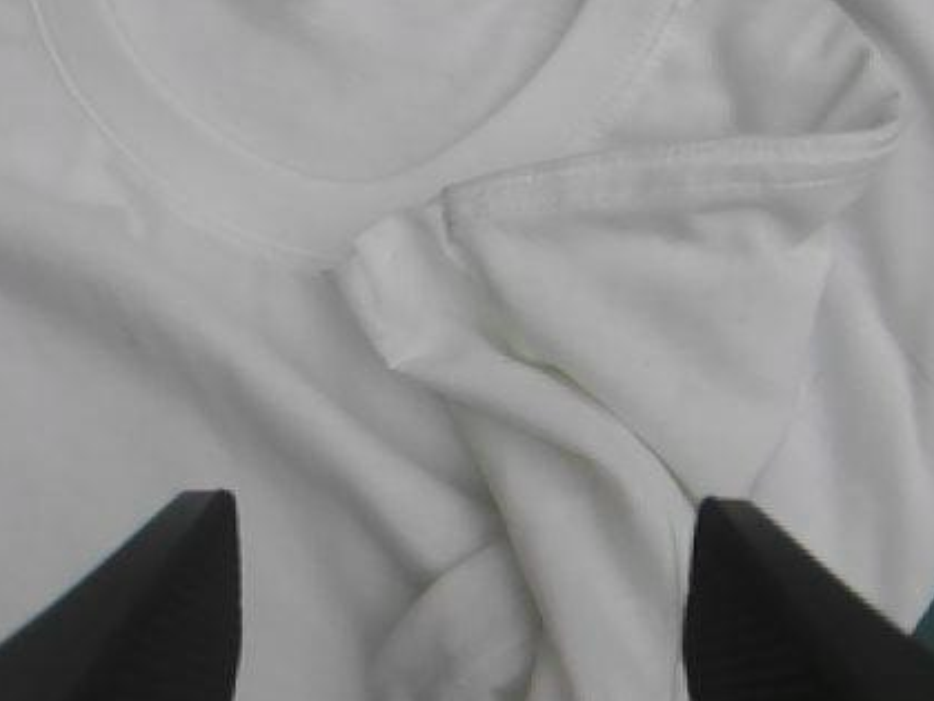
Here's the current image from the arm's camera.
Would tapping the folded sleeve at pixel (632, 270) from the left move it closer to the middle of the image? no
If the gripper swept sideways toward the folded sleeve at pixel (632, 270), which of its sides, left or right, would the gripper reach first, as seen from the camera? left
